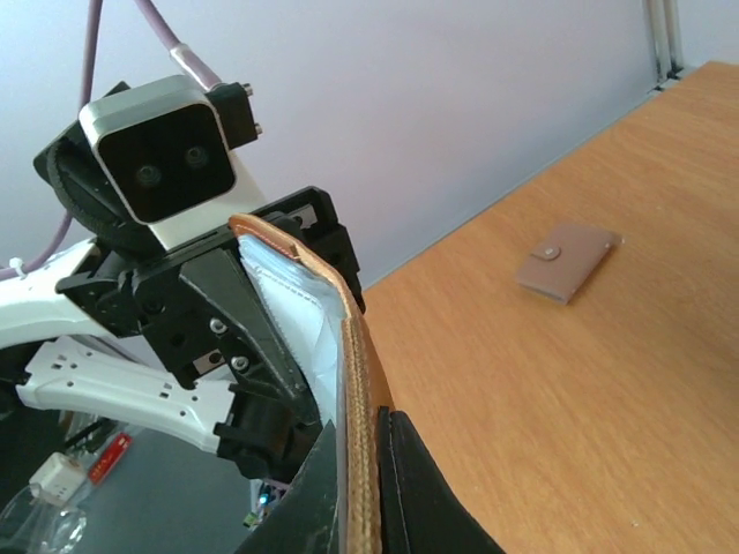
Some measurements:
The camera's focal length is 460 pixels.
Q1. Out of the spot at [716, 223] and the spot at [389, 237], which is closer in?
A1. The spot at [716, 223].

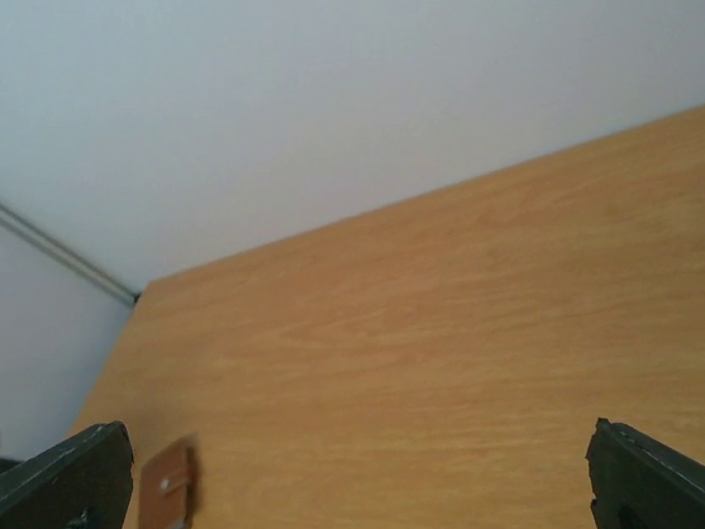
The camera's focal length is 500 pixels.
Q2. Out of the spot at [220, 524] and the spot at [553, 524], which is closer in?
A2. The spot at [553, 524].

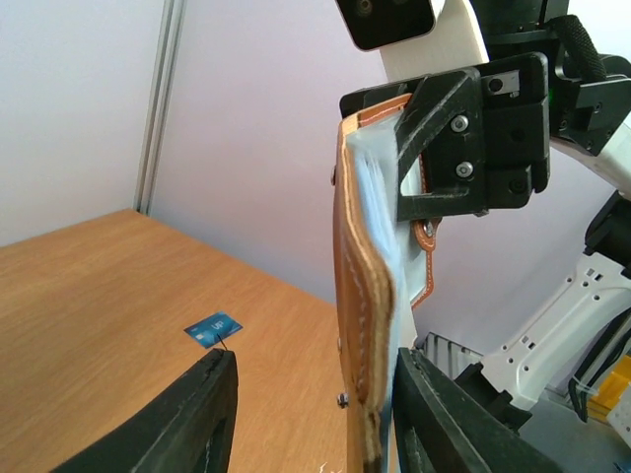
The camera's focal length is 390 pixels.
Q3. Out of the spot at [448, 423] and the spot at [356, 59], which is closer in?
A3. The spot at [448, 423].

